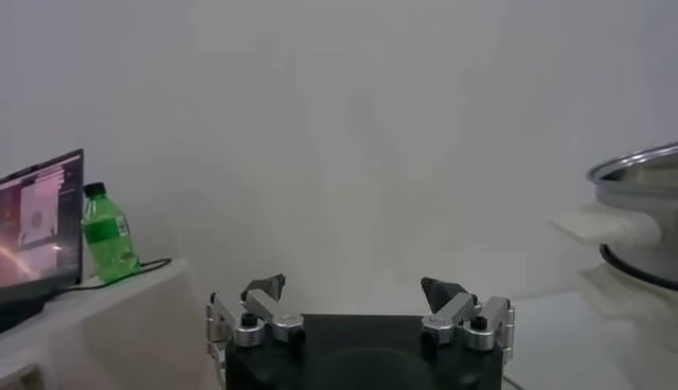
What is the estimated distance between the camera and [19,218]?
2.314 feet

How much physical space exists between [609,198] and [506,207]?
0.309 metres

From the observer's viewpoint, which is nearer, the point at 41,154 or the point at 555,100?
the point at 555,100

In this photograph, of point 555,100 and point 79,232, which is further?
point 79,232

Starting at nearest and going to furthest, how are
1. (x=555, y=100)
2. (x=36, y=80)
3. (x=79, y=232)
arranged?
(x=555, y=100) → (x=79, y=232) → (x=36, y=80)

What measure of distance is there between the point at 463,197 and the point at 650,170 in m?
0.271

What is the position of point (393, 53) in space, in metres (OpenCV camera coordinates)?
(0.090, -0.244, 0.594)

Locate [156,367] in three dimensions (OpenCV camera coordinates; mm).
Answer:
(-472, 436, 884)

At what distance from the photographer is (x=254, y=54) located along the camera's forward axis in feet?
2.196

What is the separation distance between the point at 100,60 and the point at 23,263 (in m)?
0.457

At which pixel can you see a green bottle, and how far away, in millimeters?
(109, 232), 564 millimeters

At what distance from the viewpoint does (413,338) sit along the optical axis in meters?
0.151

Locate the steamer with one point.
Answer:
(642, 180)

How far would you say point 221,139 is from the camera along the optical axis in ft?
2.358

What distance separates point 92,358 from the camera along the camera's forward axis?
957mm

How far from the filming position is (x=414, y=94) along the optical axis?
593 mm

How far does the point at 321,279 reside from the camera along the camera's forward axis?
699 millimetres

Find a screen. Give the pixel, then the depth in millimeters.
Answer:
(37, 229), 677 millimeters

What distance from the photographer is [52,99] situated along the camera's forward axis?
841 millimetres

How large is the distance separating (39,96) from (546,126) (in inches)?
44.02
